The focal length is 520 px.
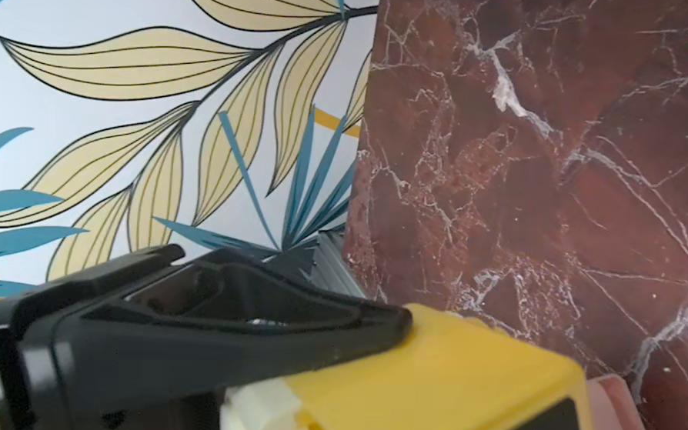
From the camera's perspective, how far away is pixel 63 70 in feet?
1.72

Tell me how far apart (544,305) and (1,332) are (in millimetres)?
299

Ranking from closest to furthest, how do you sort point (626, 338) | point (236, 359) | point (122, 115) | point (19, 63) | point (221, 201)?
point (236, 359)
point (626, 338)
point (19, 63)
point (122, 115)
point (221, 201)

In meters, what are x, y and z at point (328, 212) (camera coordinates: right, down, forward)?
(-0.017, -0.004, 0.703)

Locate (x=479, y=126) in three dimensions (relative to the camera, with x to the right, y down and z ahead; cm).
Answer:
(10.8, -6.5, 39.4)

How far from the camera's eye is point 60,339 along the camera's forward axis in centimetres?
12.9

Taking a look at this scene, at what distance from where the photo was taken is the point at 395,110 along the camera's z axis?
0.51 meters

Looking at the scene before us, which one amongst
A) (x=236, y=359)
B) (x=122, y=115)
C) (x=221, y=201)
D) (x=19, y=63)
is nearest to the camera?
(x=236, y=359)

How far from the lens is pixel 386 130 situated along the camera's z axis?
53.1cm

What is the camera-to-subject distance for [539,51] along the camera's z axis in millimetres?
334

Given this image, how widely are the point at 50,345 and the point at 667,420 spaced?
0.28 metres

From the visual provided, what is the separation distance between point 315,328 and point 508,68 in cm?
29.2

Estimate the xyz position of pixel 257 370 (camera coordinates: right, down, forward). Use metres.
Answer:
(-0.020, 0.034, 0.128)

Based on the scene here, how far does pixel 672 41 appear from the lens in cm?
24.9

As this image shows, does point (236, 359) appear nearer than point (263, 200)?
Yes

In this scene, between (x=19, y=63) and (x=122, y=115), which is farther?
(x=122, y=115)

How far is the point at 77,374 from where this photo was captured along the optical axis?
5.11 inches

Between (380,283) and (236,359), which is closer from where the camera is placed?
(236,359)

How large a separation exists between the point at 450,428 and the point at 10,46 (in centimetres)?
54.6

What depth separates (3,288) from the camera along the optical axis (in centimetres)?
58.6

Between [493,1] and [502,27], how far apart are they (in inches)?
0.88

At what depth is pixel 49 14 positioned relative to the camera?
49.9 centimetres

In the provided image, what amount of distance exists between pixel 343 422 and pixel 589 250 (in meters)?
0.25
